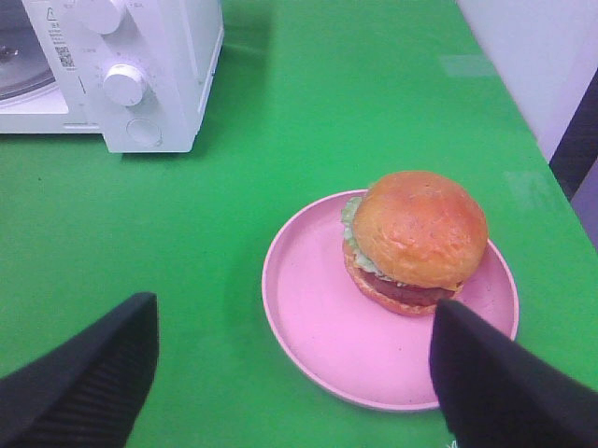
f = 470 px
What's the 3D distance the spot at 229,267 to the pink plate seen at 308,309 in millimetres? Not visible? Then just say "can't see it".

87 millimetres.

Tell me which of the spot at 108,399 and the spot at 510,258 sits nearer to the lens.

The spot at 108,399.

What's the range from the camera to the spot at 127,366 in millimetres?

97 millimetres.

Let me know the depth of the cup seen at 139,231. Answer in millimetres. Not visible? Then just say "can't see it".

can't see it

checking depth order, the burger or the spot at 179,335 nearer the camera? Not visible? Then just say "can't see it".

The burger.

